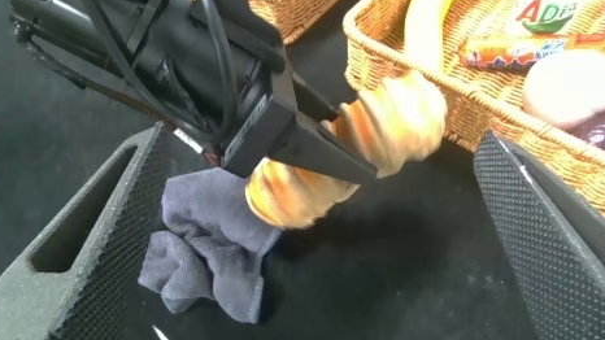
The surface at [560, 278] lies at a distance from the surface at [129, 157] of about 10.5 centimetres.
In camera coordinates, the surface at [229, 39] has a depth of 21.6 centimetres.
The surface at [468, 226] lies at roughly 33.0 centimetres from the camera.
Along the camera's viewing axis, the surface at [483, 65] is 39.0 centimetres out.
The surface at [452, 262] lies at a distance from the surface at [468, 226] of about 3.3 centimetres.
